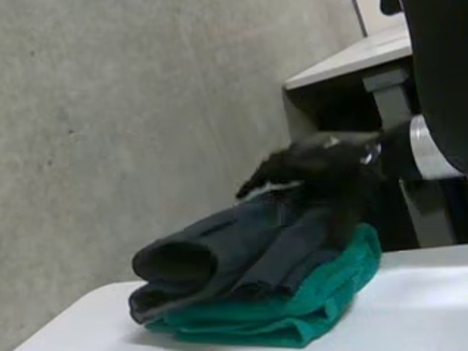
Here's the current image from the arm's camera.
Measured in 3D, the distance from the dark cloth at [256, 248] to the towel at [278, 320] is 7 centimetres.
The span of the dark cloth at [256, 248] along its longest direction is 24 centimetres.
